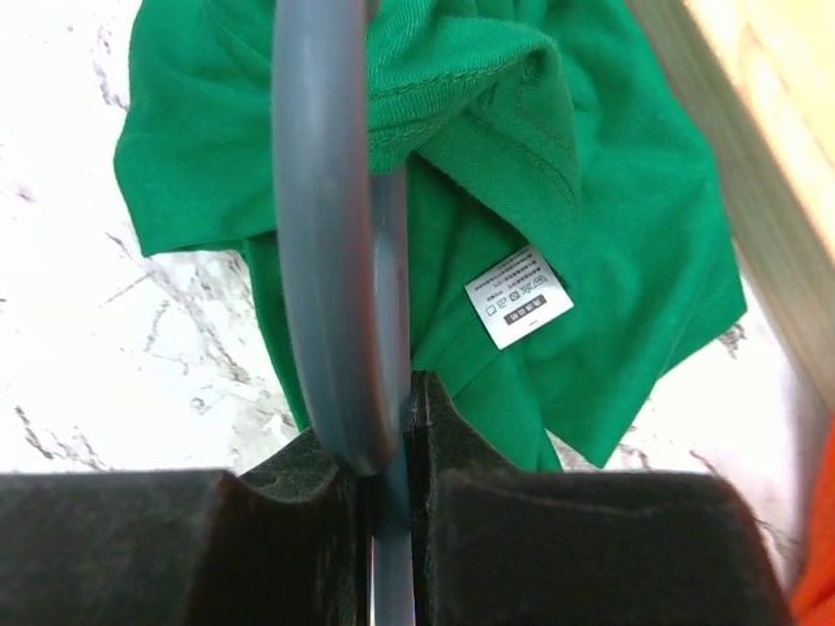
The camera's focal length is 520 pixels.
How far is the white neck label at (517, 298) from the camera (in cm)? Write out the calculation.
Physical span ≈ 2.9 cm
Edges: (496, 266), (537, 328)
Apparent span = sqrt((537 - 496)^2 + (328 - 266)^2) = 74 px
Distance from the camera = focal length * physical span / apparent span = 520 * 2.9 / 74 = 20.4 cm
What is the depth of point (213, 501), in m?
0.03
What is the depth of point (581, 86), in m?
0.22
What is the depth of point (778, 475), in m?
0.22
